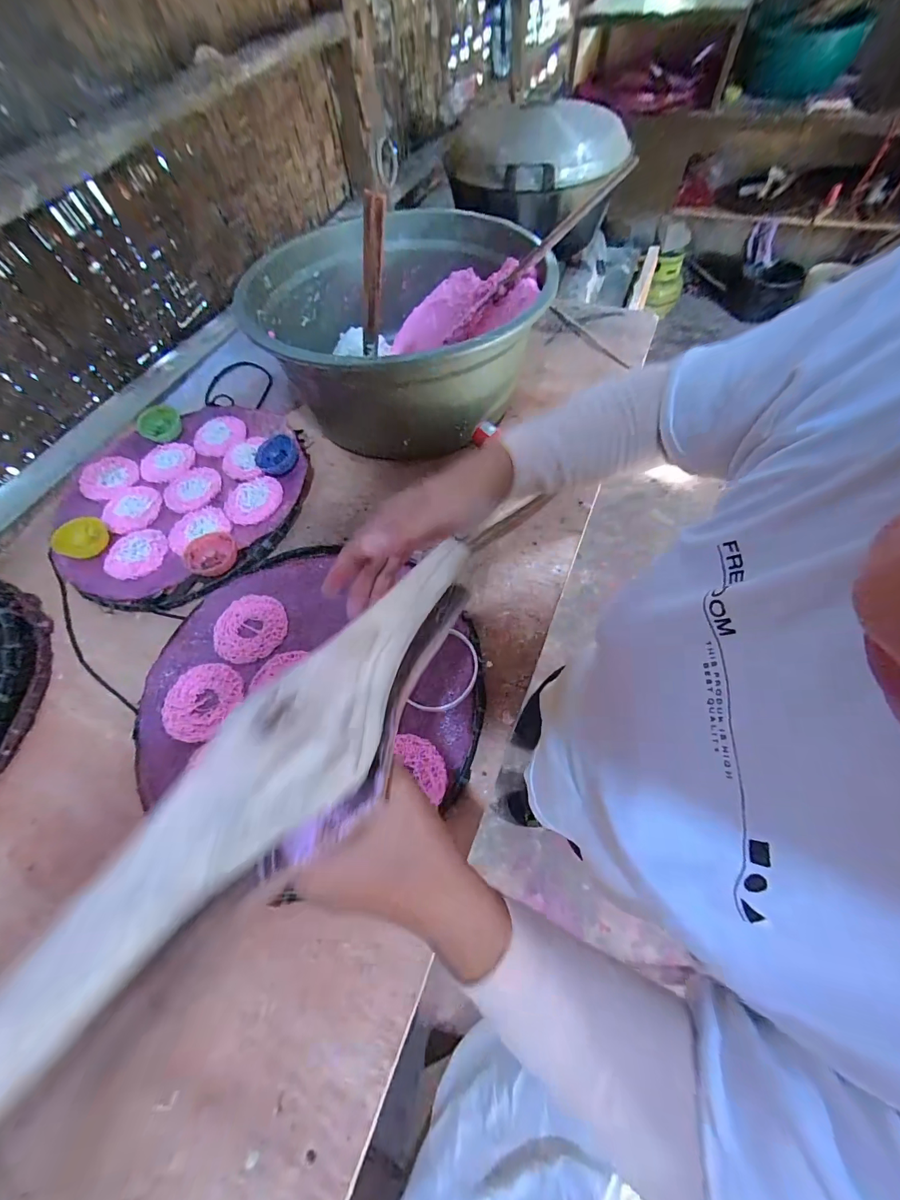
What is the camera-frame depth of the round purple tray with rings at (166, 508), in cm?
57.0
